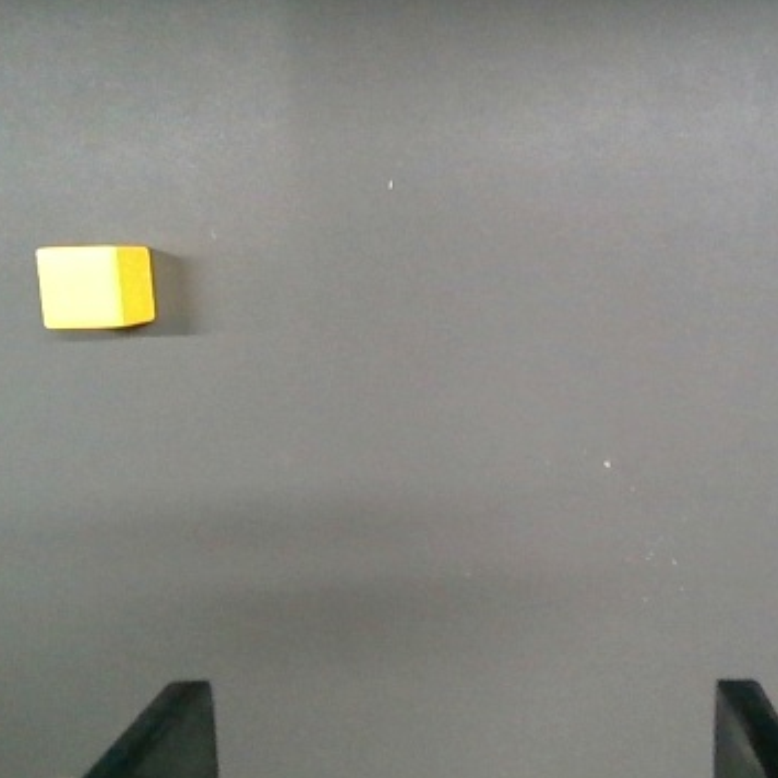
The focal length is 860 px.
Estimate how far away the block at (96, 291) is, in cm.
52.2
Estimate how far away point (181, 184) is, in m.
0.557
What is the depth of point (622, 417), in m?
0.579
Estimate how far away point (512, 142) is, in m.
0.548
